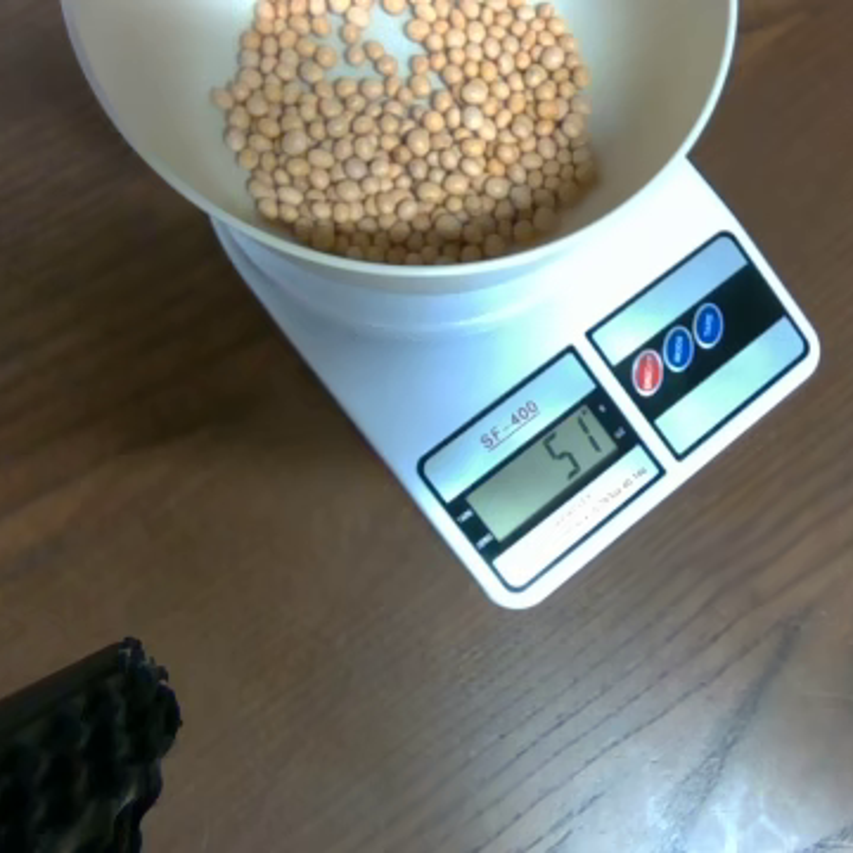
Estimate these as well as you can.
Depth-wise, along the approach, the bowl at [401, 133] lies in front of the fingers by 7.4 inches.
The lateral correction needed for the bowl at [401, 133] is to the left.
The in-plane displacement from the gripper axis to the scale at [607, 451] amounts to 0.9 inches right and 2.0 inches down.
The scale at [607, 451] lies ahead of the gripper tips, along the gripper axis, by 6.4 inches.
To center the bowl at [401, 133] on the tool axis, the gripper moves 1.7 inches left and 1.9 inches up.
